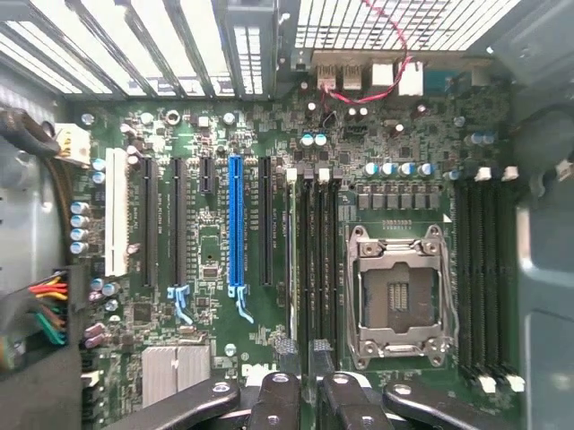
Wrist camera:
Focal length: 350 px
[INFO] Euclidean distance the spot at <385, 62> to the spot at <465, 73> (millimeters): 66
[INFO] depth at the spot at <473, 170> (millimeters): 249
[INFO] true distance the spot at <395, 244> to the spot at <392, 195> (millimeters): 35
